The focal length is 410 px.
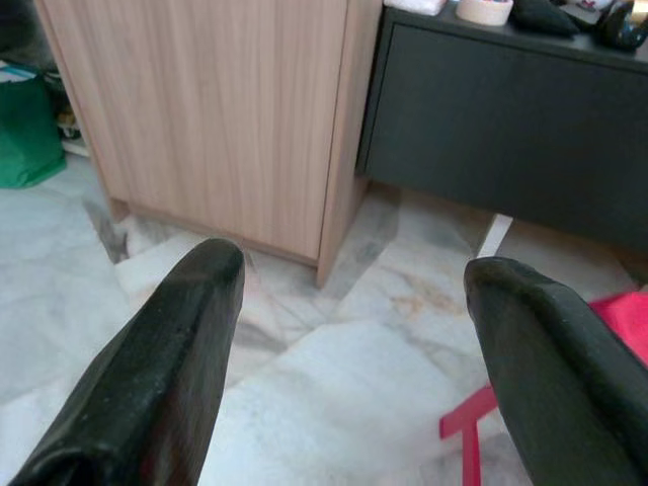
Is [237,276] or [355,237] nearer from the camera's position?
[237,276]

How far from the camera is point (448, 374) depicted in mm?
835

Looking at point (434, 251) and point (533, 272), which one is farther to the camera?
point (434, 251)

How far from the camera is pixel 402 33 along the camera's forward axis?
710mm

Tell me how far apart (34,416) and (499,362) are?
0.85 metres

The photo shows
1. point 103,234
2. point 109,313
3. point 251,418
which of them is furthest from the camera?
point 103,234

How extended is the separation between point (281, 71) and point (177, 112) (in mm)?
241

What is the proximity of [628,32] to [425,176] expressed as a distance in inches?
15.97

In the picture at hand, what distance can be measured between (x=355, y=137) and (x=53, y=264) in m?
0.74

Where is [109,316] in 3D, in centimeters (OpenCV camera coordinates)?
(-44.9, 15.1, 85.0)

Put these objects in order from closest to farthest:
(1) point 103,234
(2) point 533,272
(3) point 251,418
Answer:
1. (2) point 533,272
2. (3) point 251,418
3. (1) point 103,234

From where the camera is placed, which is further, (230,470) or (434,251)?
(434,251)

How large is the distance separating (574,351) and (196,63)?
74.6cm

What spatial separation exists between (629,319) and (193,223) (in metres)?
0.83

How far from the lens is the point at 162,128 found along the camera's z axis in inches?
31.56

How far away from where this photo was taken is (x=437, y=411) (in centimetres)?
77.4

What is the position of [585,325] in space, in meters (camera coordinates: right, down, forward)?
(0.042, 0.013, 0.066)

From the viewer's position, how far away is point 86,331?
0.82 meters

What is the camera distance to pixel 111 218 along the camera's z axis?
105.6cm

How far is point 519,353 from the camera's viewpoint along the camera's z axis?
0.256 ft

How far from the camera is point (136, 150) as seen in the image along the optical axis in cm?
86.1

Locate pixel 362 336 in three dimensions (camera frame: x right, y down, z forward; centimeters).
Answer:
(7.9, 19.9, 87.9)

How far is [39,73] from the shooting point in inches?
42.39
